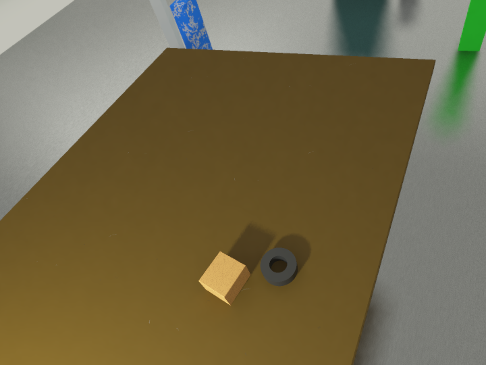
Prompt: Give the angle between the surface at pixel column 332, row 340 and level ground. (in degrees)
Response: 0

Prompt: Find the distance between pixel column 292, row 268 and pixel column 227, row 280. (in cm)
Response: 11.5

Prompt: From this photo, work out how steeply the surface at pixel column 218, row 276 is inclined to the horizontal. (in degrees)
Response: 0

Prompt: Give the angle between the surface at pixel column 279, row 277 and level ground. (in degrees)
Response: 0

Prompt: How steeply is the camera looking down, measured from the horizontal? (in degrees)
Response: 49

